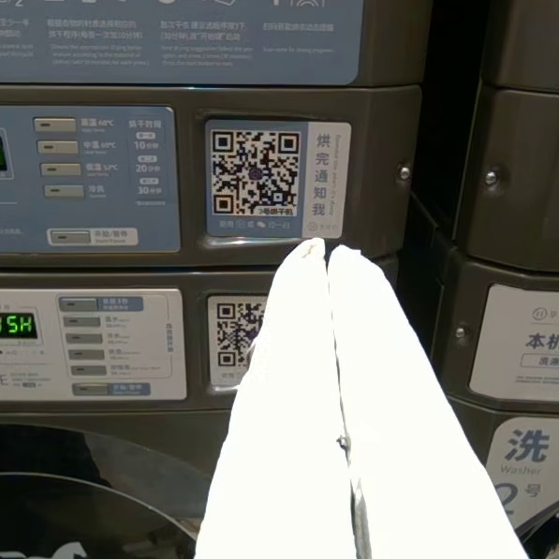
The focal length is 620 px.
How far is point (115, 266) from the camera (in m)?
0.458
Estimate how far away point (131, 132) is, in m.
0.411
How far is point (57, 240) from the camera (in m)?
0.445
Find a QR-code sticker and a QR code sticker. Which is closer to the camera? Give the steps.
QR-code sticker: pixel (234, 312), depth ≈ 48.8 cm
QR code sticker: pixel (255, 155), depth ≈ 43.0 cm
Compare the depths: 43.0 < 48.8
Closer: QR code sticker
